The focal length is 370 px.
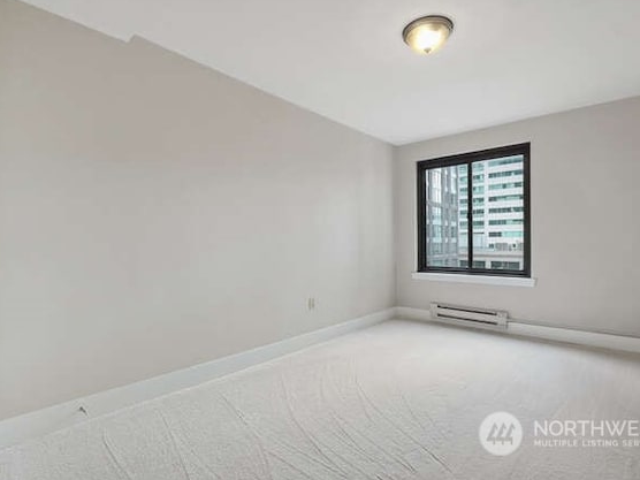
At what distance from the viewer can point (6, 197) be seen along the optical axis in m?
2.05

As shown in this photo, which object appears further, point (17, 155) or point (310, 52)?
point (310, 52)

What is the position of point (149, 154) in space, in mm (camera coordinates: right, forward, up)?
(-1201, 2606, 600)

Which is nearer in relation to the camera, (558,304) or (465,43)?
(465,43)

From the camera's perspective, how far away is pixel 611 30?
7.67 ft

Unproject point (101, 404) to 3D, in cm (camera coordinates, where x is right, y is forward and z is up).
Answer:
(-138, 236, -105)

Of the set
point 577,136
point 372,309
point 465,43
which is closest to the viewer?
point 465,43

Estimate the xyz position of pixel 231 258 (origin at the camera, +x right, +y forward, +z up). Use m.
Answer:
(-0.74, 3.11, -0.16)

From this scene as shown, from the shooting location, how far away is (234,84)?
10.2 feet

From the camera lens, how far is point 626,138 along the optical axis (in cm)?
346

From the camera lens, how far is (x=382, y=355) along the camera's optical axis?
11.3ft

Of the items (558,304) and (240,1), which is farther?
(558,304)

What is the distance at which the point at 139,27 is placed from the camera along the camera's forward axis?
2.39 meters

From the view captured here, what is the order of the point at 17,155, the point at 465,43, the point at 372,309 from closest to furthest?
the point at 17,155
the point at 465,43
the point at 372,309

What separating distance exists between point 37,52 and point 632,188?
484 cm

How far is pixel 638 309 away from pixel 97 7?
494cm

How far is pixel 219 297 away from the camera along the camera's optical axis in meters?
3.02

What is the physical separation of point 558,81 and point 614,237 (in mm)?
1639

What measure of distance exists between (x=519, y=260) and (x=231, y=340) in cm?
333

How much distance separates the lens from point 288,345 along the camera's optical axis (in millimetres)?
3555

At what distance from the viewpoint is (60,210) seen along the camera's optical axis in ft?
7.29

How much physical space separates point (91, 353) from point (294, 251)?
1.87 m

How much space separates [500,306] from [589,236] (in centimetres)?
118
